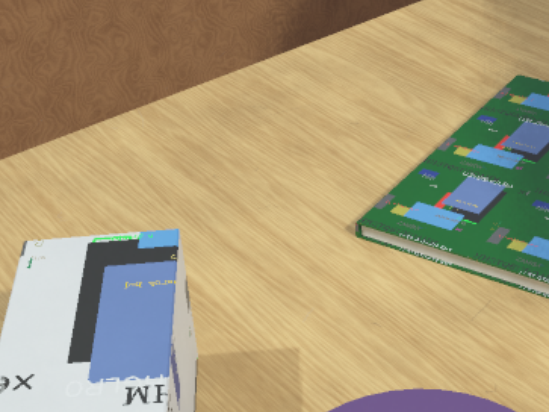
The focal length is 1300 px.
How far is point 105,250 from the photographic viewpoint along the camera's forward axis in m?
0.545

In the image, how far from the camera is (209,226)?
682mm

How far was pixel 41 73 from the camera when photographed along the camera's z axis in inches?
44.38

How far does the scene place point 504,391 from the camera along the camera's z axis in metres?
0.555

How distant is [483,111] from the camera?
741 millimetres

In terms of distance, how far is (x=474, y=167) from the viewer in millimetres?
691

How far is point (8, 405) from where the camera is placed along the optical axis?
18.36 inches

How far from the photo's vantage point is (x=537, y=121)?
0.726 meters
